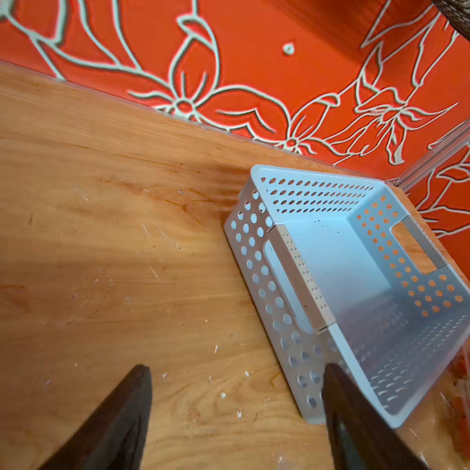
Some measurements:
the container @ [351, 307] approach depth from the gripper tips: 19.0 centimetres
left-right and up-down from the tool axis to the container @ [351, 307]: 14.3 centimetres right, 14.5 centimetres down
